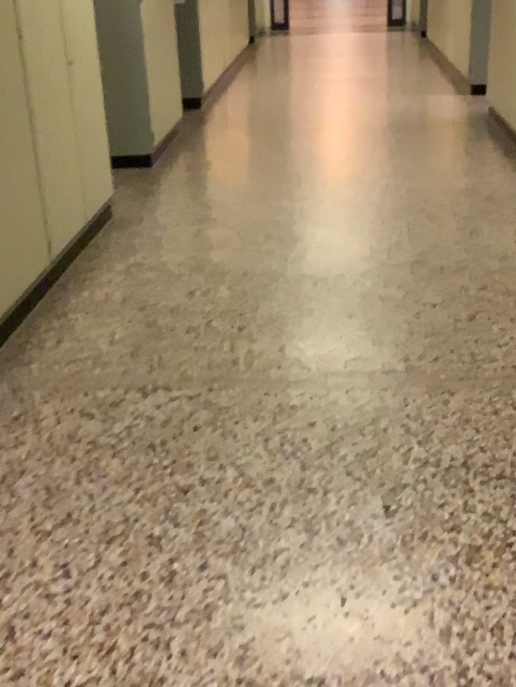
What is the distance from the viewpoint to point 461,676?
6.49ft

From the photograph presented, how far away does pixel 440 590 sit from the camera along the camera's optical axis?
224 cm

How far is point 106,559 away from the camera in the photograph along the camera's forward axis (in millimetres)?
2411

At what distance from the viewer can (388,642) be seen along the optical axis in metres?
2.09

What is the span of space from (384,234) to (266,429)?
2144mm

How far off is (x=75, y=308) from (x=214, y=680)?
2.38 m

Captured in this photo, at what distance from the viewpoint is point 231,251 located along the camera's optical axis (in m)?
4.72

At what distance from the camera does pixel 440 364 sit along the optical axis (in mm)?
3413

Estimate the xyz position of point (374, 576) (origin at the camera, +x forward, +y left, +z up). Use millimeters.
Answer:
(2304, -291, -579)

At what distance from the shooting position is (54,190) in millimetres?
4414

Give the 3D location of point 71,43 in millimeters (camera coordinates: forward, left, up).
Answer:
(4751, 959, 1545)

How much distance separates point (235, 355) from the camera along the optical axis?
3554 millimetres

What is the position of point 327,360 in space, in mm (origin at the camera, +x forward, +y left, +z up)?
(3492, -262, -62)

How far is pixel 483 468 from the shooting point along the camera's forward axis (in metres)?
2.74

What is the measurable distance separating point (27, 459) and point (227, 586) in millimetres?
909
